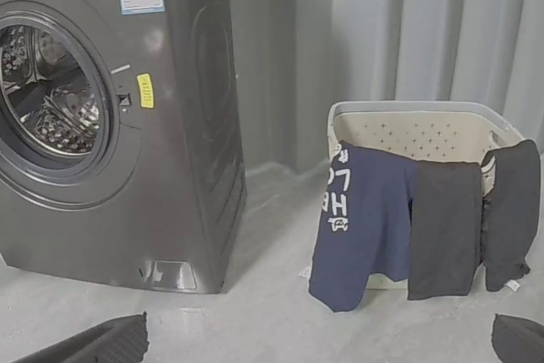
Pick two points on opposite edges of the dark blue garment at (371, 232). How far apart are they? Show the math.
Physical size ≈ 16.3 cm
Opposite edges: (319, 223), (409, 239)
Size in pixels = √((409 - 319)² + (239 - 223)²) = 91 px
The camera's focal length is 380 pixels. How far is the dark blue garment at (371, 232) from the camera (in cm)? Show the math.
Depth = focal length × physical size / size in pixels = 380 × 16.3 / 91 = 68.1 cm
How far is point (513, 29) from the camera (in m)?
1.049
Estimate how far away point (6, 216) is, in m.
0.694
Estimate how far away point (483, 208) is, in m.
0.648
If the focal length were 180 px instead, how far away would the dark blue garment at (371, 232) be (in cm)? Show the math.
Depth = focal length × physical size / size in pixels = 180 × 16.3 / 91 = 32.2 cm
